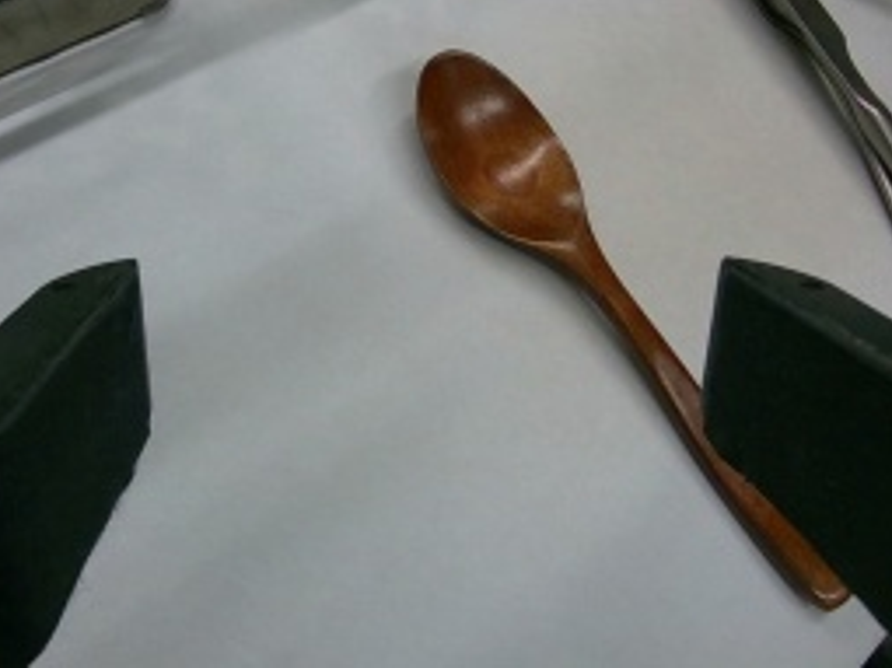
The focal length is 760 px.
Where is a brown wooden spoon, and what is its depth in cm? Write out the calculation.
Position in the image: (519, 180)
Opposite edges: (424, 63), (831, 606)
Span in the image = sqrt((831 - 424)^2 + (606 - 63)^2) = 679 px
Physical span: about 18.2 cm
Distance = focal length * physical span / span in the image = 760 * 18.2 / 679 = 20.4 cm
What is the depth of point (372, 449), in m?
0.195
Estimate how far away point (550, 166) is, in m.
0.223
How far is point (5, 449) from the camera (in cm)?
6.4
